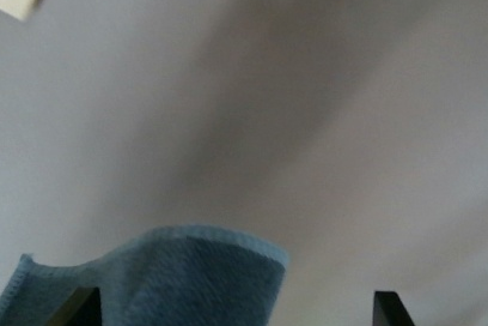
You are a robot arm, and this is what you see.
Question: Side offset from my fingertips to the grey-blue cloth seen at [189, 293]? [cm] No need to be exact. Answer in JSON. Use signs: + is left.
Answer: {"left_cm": 2}

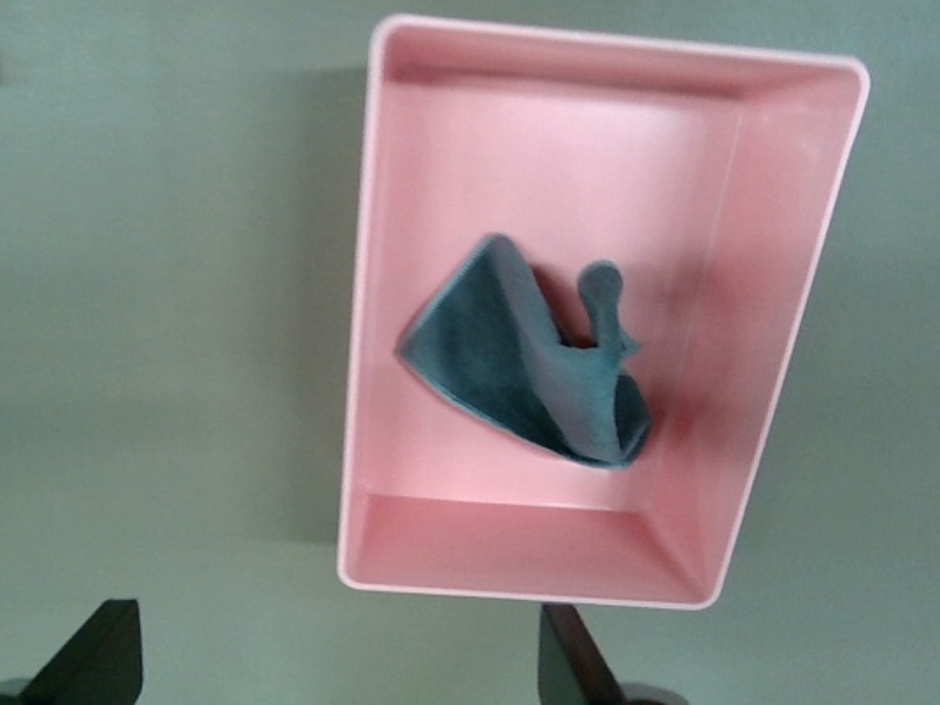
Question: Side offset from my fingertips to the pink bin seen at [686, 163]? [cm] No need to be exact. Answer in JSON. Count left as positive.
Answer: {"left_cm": -20}

